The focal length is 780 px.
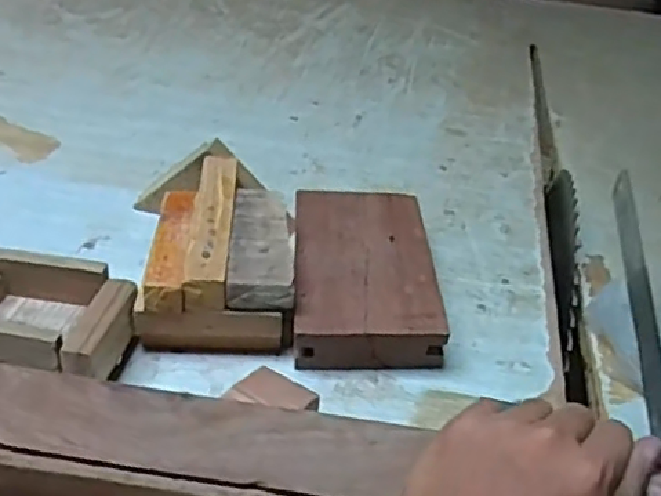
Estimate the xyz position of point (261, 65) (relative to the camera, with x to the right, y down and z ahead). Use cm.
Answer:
(-7.5, -19.8, 86.7)

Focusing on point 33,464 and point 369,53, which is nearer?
point 33,464

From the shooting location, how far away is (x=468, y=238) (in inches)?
24.12

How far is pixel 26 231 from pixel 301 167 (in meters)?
0.23

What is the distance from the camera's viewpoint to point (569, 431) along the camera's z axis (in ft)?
1.02

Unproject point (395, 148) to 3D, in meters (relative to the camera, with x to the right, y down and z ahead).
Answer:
(0.061, -0.092, 0.733)

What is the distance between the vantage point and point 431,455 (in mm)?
323

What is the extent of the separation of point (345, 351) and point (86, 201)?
0.27 meters

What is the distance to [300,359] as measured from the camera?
472mm

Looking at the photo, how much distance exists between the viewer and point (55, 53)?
847 mm

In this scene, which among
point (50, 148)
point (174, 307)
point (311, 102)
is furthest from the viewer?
point (311, 102)

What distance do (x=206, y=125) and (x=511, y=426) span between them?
19.84 inches

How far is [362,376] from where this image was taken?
1.555 feet

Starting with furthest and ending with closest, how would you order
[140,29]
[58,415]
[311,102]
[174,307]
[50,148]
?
[140,29] → [311,102] → [50,148] → [174,307] → [58,415]

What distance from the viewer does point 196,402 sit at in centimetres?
34.6

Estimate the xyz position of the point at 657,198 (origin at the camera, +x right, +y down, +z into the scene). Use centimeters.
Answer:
(28.8, -4.4, 68.2)

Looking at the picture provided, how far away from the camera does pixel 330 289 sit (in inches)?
19.34

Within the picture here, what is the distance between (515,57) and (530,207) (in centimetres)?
35.9

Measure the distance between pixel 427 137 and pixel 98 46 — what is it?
38.1 centimetres

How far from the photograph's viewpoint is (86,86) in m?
0.78

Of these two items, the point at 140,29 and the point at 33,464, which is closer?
the point at 33,464

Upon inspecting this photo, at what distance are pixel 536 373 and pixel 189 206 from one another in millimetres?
247

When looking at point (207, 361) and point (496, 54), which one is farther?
point (496, 54)
